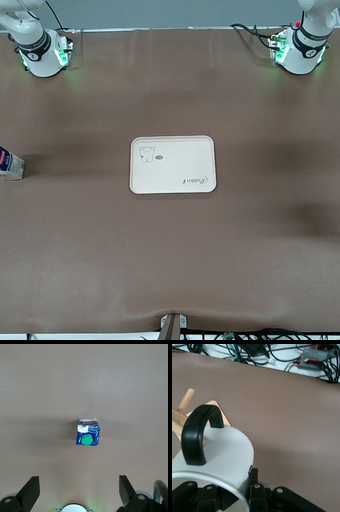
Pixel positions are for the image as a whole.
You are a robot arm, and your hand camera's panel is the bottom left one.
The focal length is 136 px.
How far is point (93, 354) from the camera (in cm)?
54.5
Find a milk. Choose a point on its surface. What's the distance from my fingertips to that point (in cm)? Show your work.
Where the fingertips would meet: at (79, 477), depth ≈ 16.4 cm
Milk: at (87, 435), depth ≈ 41.0 cm
Forward = object depth - fingertip depth = 41.0 - 16.4 = 24.6 cm
Right of the fingertips ≈ 0.9 cm
Down from the fingertips ≈ -3.8 cm
Straight-line distance = sqrt(forward^2 + right^2 + down^2) = sqrt(24.6^2 + 0.9^2 + (-3.8)^2) = 24.9 cm
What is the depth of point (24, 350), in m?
0.541
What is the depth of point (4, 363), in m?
0.552
